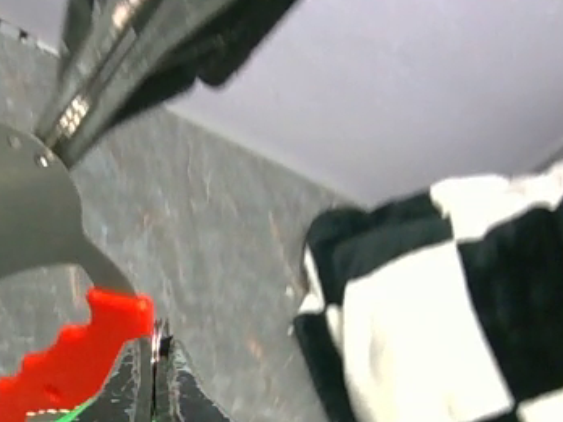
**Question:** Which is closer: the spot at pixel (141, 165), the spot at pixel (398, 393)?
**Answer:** the spot at pixel (398, 393)

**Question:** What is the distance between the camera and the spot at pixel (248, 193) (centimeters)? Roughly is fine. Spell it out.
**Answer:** seventy-five centimetres

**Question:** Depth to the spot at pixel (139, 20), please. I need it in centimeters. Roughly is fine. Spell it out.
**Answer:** eighteen centimetres

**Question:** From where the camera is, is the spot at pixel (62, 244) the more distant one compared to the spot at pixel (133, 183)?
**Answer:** no

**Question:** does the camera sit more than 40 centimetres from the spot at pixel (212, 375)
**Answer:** yes

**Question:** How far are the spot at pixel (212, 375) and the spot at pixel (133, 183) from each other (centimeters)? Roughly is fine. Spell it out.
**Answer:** twenty centimetres

